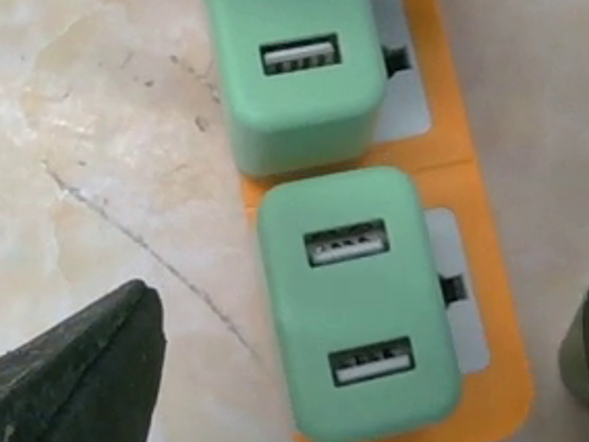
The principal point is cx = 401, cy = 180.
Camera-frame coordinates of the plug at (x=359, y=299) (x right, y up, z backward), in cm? (-0.6, -1.9, -14.1)
